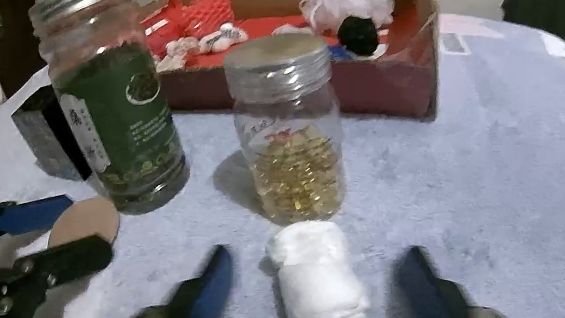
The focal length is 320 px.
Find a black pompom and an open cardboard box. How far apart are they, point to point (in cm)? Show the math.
Black pompom: pixel (359, 36), depth ~ 26.1 cm
Open cardboard box: pixel (381, 87), depth ~ 18.2 cm
Difference across the image ~ 6.7 cm
Depth difference = 26.1 - 18.2 = 7.9 cm
Total distance = sqrt(difference across the image**2 + depth difference**2) = sqrt(6.7**2 + 7.9**2) = 10.4 cm
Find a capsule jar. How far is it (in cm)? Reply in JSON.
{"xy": [290, 134], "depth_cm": 11.6}
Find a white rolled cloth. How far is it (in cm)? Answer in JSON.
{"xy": [318, 287], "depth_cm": 9.6}
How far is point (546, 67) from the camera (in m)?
0.25
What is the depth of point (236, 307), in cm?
11.6
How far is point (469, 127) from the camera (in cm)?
18.6
